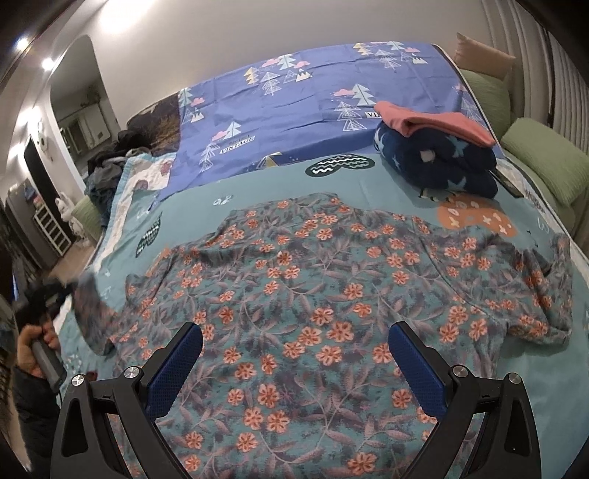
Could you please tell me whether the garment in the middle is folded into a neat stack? No, it is spread out.
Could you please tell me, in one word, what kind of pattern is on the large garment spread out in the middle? Floral
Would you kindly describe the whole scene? A long-sleeved garment is spread out on a teal bed covering, with a purple tree-print fabric and a few folded or bundled textiles behind it. Green cushions sit at the right, and dark clothing is piled at the left. Gripper fingers with blue inner pads reach in from the bottom, and a person's hand holding a dark device is visible at the left edge.
how far behind the pink garment at (x=434, y=122), depth-wise, is the teal bedspread at (x=258, y=184) in inches? Round it. Digits only. 8
Which sits further from the lens, the teal floral shirt at (x=331, y=295) or the purple tree-print sheet at (x=313, y=92)? purple tree-print sheet
What's the 3D distance the pink garment at (x=434, y=122) to the teal floral shirt at (x=331, y=295) in inches? Round it. Digits only. 12
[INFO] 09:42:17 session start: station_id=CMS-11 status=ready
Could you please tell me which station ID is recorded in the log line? The station ID in the log line is CMS-11.
